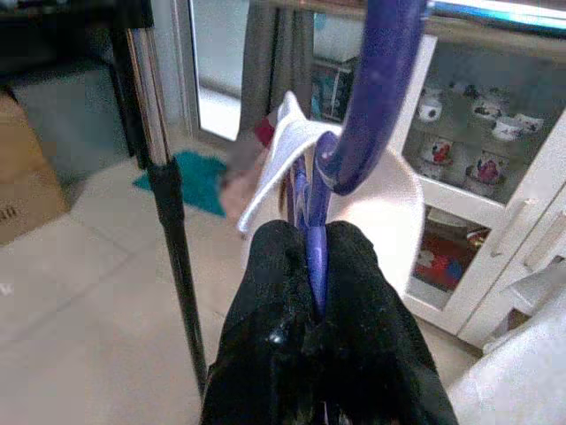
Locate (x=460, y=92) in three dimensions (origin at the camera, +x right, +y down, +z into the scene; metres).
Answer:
(0.390, -0.254, 0.780)

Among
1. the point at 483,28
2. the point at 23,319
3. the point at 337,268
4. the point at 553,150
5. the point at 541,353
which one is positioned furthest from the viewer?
the point at 23,319

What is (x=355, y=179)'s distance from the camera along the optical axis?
6.1 centimetres

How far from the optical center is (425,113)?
0.74 metres

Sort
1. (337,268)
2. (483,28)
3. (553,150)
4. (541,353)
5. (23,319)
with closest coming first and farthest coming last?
(337,268)
(483,28)
(541,353)
(553,150)
(23,319)

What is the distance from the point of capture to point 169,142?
0.33m

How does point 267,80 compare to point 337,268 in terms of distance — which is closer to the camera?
point 337,268

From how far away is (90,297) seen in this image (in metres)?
0.97

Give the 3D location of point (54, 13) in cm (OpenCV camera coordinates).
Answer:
(-63.0, -53.1, 96.6)

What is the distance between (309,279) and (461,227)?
0.85 metres

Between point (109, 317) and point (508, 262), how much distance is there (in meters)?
0.97

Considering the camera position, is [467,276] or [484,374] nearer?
[484,374]

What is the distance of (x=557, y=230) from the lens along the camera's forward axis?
0.66m

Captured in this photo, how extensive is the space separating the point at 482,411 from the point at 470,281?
1.716 feet

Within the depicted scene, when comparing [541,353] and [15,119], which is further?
[15,119]

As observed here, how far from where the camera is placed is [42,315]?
922 mm

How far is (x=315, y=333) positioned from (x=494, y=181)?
0.87 meters

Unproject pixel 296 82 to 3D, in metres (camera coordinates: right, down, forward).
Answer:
(0.038, -0.366, 1.042)

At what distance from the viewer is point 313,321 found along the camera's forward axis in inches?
2.62

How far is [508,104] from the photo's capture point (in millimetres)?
733

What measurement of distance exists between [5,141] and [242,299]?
1.20m

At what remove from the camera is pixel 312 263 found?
0.251ft
